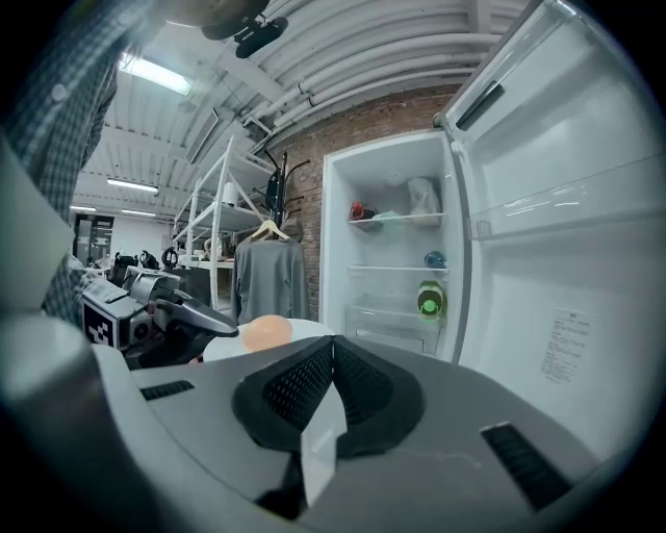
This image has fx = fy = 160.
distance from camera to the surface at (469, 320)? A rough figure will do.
The surface at (469, 320) is at a depth of 27cm.
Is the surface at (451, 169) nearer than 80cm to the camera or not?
Yes
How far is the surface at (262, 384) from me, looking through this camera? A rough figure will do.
Looking through the camera, the surface at (262, 384) is about 5cm away.
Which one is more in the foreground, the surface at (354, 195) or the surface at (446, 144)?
Of the two, the surface at (354, 195) and the surface at (446, 144), the one nearest the camera is the surface at (446, 144).
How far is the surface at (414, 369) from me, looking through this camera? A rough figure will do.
Relative to the camera, the surface at (414, 369) sits at a depth of 6cm.
